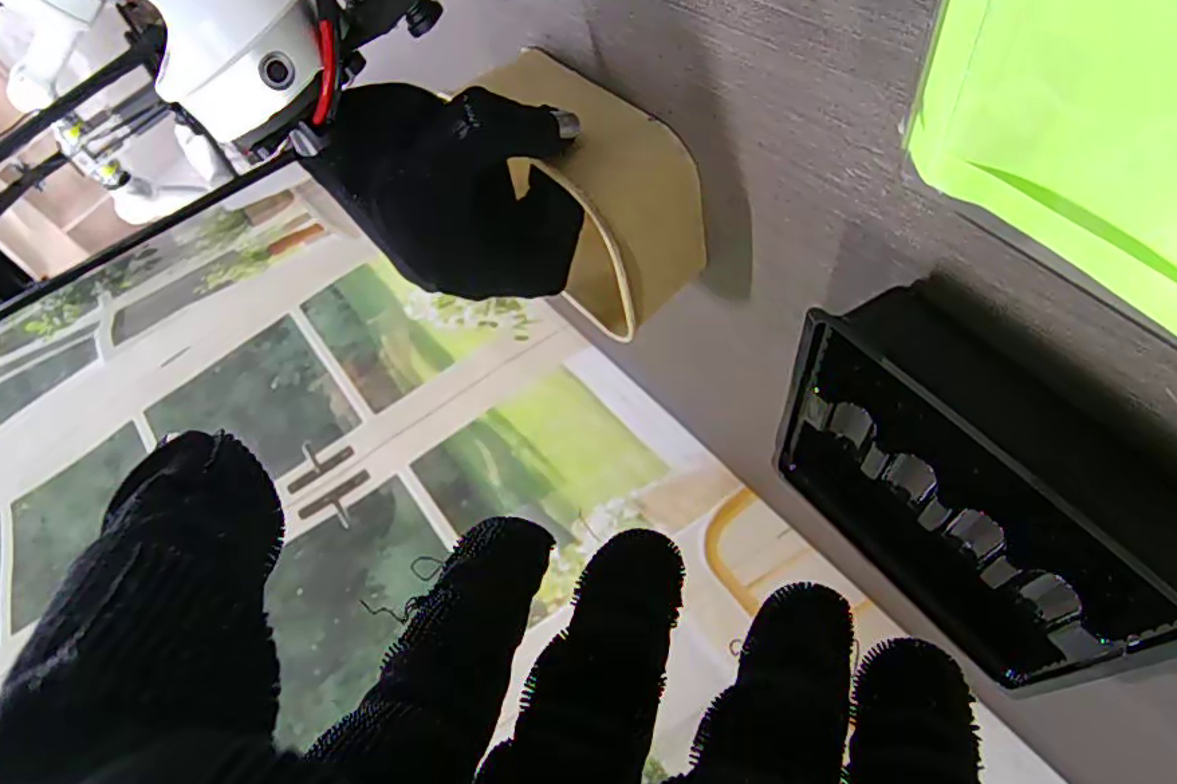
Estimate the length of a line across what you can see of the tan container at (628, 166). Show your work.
True size ≈ 13.9 cm
Edges: (554, 61), (663, 304)
Size in pixels = sqrt((663 - 554)^2 + (304 - 61)^2) = 266 px
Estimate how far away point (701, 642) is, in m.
0.494
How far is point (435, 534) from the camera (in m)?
0.592
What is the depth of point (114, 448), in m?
0.791
